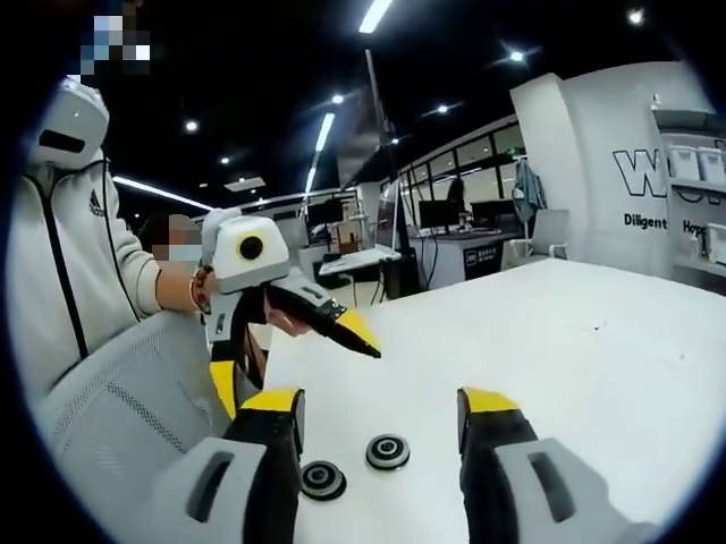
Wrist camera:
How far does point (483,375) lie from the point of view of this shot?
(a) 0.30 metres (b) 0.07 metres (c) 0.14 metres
(a) 0.30 metres
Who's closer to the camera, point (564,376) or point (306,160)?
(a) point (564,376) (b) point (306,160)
(a) point (564,376)
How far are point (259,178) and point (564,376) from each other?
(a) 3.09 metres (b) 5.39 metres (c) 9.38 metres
(b) 5.39 metres
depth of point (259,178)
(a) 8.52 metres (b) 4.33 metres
(b) 4.33 metres
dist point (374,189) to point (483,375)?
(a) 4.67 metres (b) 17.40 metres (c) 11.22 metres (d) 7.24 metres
(a) 4.67 metres
